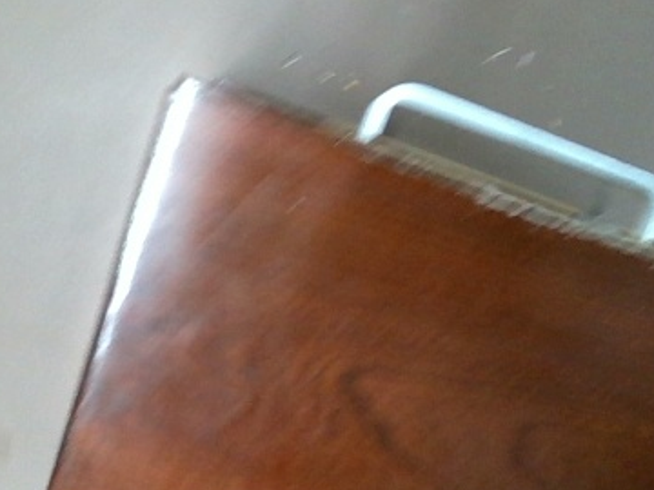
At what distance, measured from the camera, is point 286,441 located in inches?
12.97

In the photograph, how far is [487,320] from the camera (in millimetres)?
329

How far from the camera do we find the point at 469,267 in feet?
1.061

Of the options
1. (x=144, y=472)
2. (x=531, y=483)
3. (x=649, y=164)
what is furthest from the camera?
(x=649, y=164)

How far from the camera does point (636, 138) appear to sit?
0.537 meters

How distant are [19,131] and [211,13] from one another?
16.1 centimetres

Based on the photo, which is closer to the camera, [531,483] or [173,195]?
[173,195]

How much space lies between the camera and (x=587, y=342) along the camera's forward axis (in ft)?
1.105

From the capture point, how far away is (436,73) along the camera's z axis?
20.23 inches

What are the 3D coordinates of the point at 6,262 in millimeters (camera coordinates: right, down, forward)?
(-240, 13, 507)

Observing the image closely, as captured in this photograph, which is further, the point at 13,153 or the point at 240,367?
the point at 13,153

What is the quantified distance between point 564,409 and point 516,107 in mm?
254

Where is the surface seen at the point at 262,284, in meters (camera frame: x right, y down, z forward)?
(-0.029, 0.018, 0.315)

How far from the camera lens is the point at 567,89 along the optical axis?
1.724 feet

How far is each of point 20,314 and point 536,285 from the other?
379mm

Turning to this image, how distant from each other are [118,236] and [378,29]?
0.780ft

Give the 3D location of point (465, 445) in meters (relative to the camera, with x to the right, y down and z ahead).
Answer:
(0.066, 0.096, 0.340)

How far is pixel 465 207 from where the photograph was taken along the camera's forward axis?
0.318 metres

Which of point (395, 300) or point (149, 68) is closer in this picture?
point (395, 300)

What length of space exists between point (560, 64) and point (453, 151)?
0.095 metres

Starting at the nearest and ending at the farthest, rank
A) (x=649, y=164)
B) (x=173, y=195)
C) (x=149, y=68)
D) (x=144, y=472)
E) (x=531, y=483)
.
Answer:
(x=173, y=195)
(x=144, y=472)
(x=531, y=483)
(x=149, y=68)
(x=649, y=164)

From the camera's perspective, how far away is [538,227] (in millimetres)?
323

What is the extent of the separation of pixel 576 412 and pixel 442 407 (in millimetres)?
65
